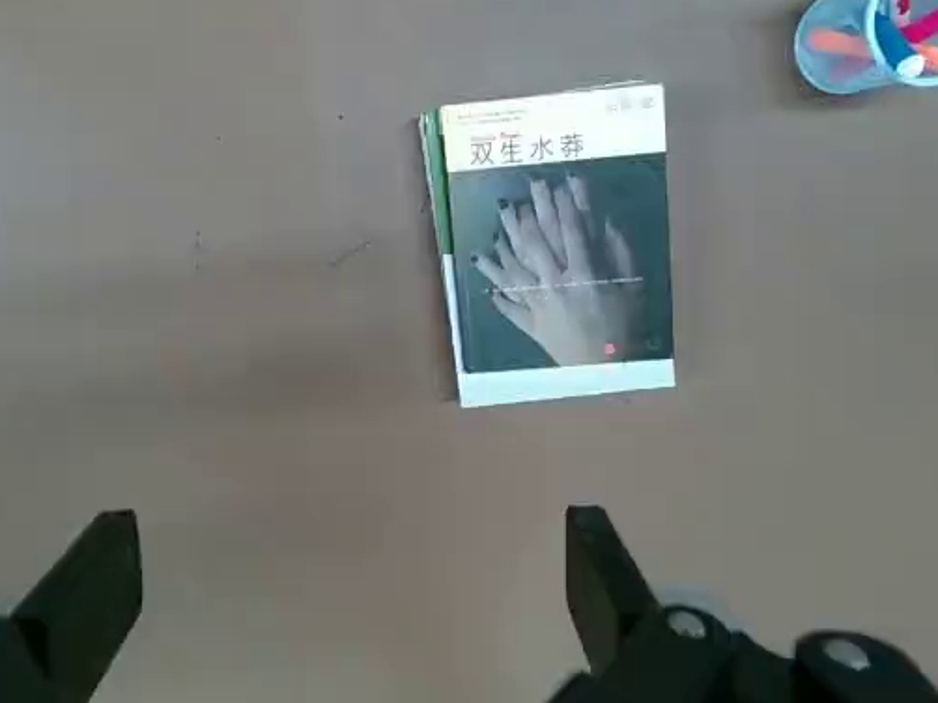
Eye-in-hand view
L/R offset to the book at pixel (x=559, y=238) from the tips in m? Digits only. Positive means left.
-0.131
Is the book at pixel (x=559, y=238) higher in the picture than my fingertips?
yes
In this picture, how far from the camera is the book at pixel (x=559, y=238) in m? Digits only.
0.556
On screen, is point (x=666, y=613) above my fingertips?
no
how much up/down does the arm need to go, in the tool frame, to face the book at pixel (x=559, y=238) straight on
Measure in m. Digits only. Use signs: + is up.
0.023
